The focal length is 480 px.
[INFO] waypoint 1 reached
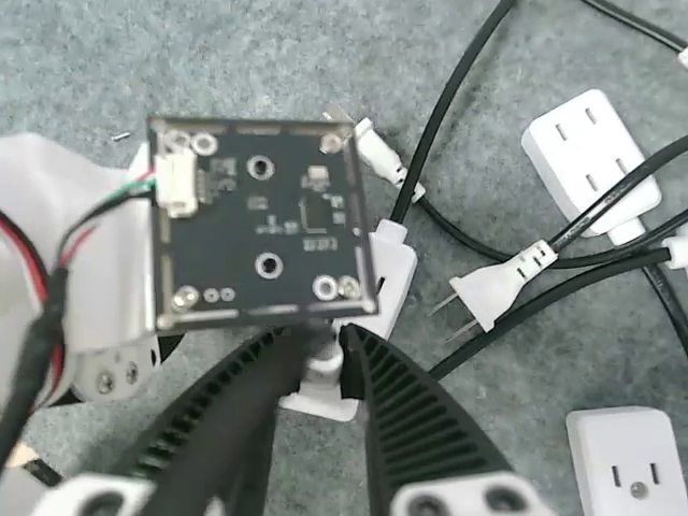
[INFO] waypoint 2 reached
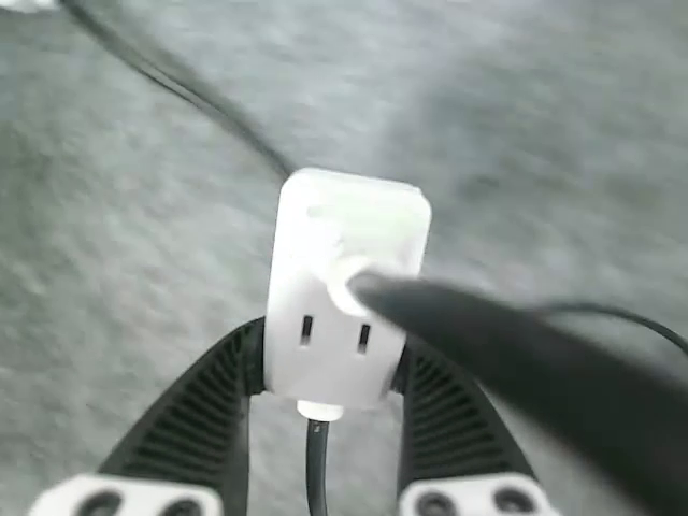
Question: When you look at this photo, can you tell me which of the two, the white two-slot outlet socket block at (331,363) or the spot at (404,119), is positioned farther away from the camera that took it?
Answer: the spot at (404,119)

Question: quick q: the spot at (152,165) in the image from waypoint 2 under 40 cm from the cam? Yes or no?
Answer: yes

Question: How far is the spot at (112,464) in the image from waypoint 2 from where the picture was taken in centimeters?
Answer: 7.8 cm

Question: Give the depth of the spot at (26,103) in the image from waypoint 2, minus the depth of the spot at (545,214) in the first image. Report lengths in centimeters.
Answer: -2.8 cm

